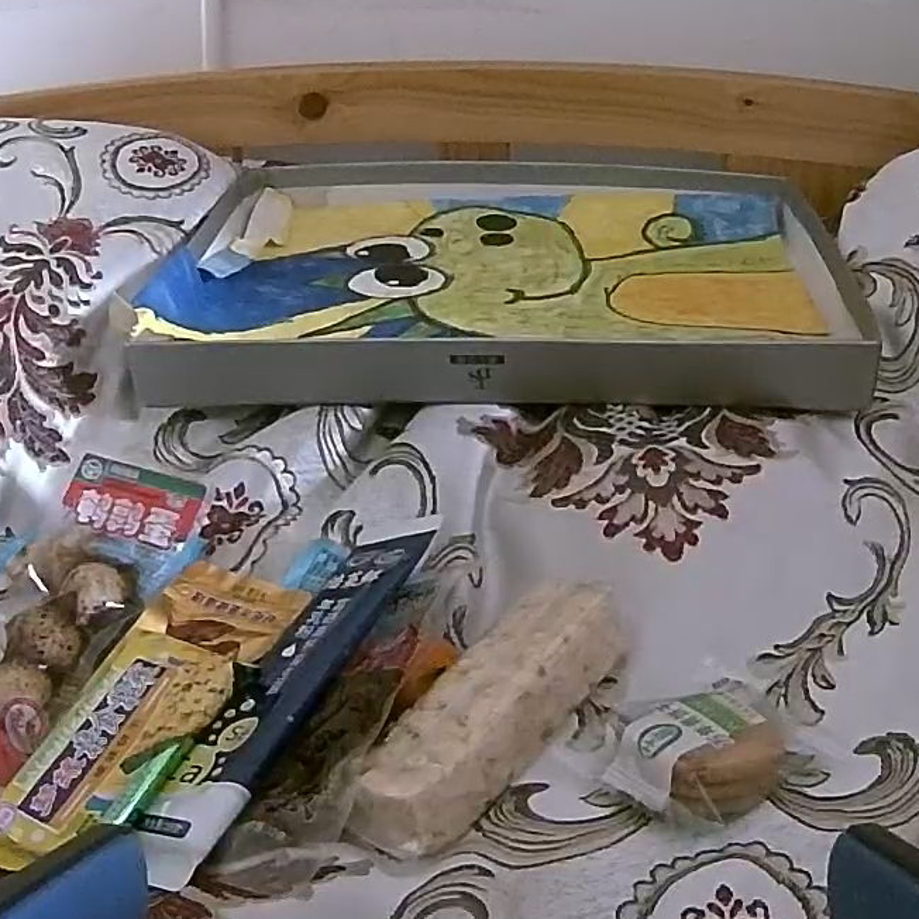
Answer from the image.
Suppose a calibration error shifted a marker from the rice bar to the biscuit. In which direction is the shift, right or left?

right

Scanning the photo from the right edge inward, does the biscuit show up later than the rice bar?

no

